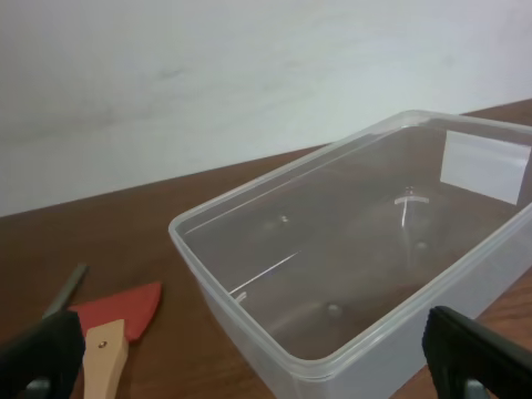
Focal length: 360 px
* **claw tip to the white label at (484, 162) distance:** 36.5 cm.
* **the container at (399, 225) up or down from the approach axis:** Down.
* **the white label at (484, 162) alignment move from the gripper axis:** Right by 23.4 cm, then down by 5.4 cm.
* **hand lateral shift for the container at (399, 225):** Right by 15.9 cm.
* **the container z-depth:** 40.0 cm.
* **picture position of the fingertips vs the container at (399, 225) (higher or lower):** Lower.
